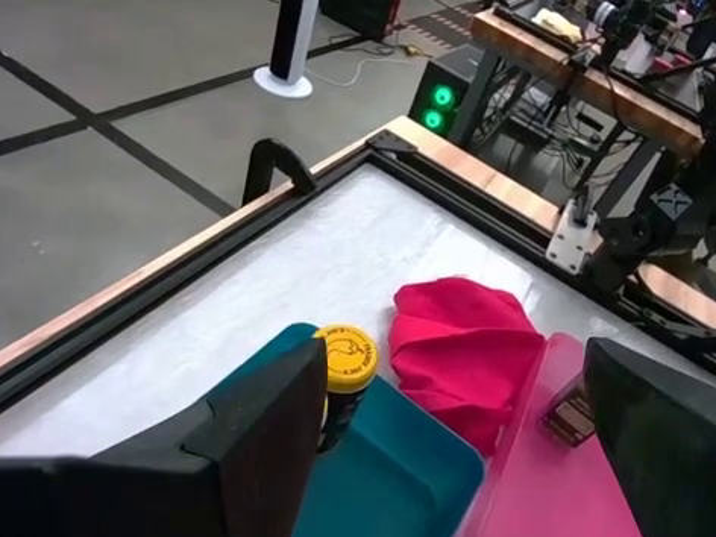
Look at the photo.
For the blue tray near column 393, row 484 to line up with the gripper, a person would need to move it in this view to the right.
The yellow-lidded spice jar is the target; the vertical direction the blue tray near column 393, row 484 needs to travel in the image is up.
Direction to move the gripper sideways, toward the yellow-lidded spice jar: left.
